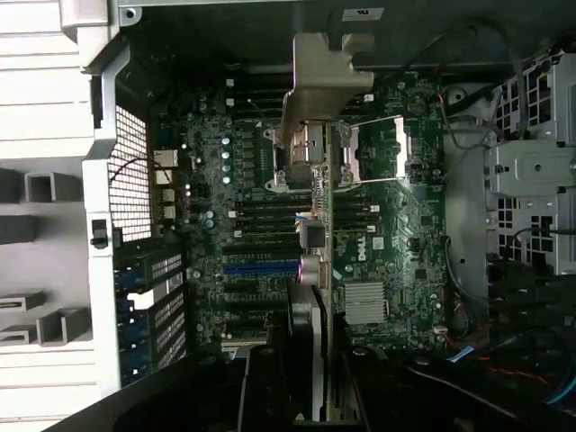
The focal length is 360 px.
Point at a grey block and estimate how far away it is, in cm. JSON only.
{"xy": [42, 186], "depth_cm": 37.1}
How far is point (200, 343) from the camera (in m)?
0.388
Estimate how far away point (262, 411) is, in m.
0.076
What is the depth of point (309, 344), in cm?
12.4
